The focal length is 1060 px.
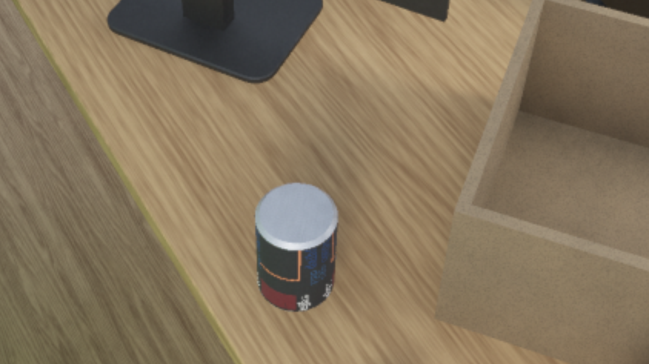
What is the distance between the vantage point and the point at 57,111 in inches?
84.28

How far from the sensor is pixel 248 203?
109.1 centimetres

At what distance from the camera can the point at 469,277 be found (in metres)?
0.940

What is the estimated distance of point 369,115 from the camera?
3.837 ft

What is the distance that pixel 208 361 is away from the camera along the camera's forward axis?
180.2 cm

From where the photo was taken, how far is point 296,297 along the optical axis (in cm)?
98.8

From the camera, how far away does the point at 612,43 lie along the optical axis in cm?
105.5

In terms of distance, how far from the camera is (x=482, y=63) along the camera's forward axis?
4.017 feet
